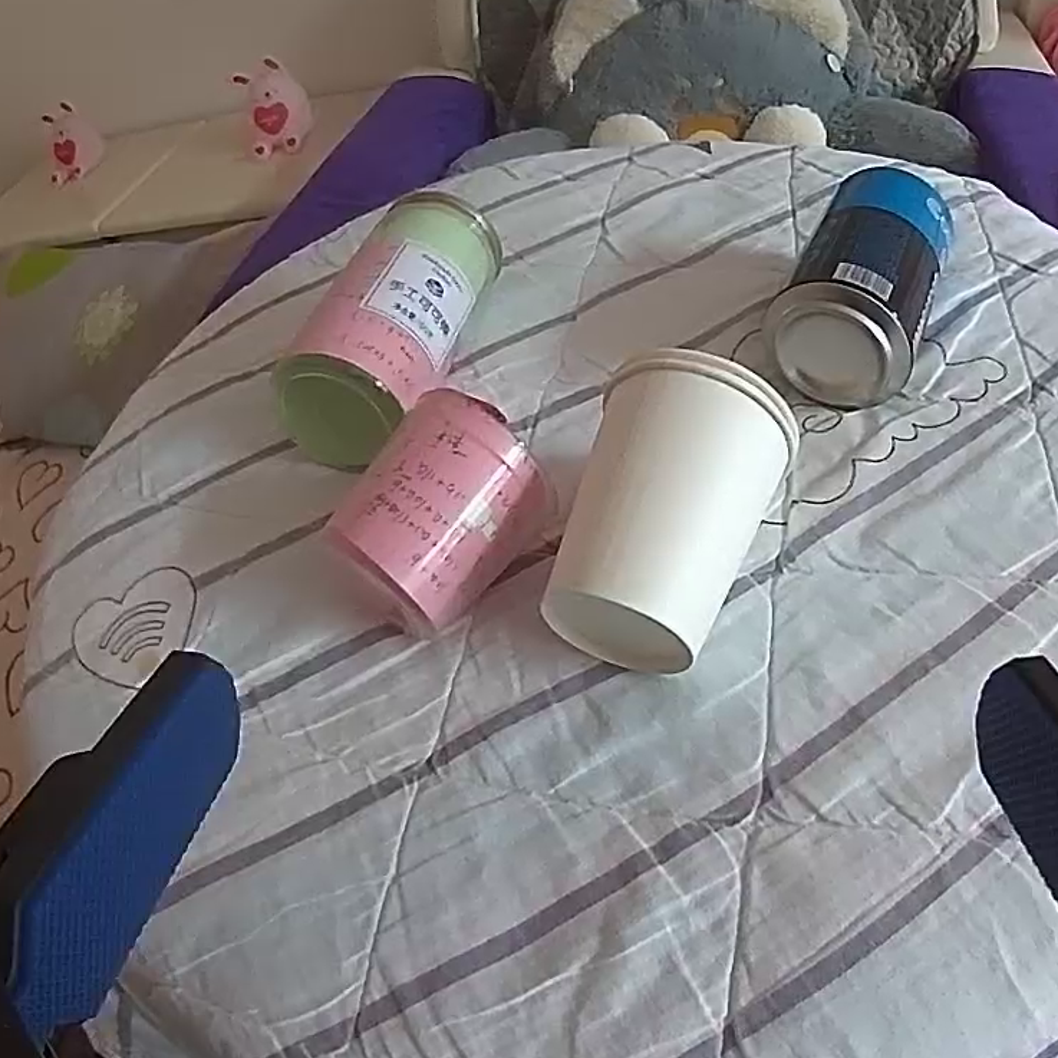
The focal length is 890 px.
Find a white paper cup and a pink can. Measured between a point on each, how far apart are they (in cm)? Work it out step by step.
White paper cup: pixel (675, 511), depth ≈ 27.7 cm
Pink can: pixel (441, 530), depth ≈ 28.7 cm
Difference in the image plane ≈ 7.6 cm
Depth difference = 28.7 - 27.7 = 1.0 cm
Distance = √(difference in the image plane² + depth difference²) = √(7.6² + 1.0²) = 7.7 cm
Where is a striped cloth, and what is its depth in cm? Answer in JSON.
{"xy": [620, 867], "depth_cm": 23.8}
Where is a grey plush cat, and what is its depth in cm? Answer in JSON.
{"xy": [714, 56], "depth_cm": 95.8}
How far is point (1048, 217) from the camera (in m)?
0.72
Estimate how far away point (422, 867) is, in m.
0.25
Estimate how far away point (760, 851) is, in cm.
23.6
